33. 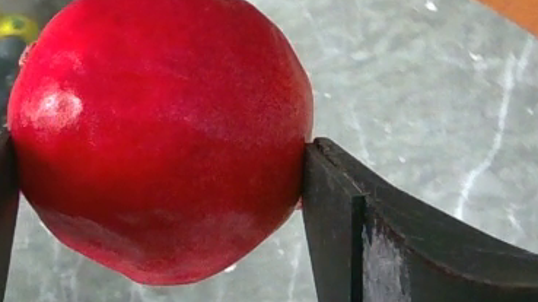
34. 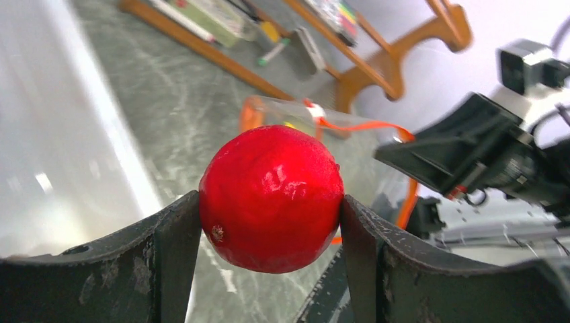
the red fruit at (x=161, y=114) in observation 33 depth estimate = 124mm
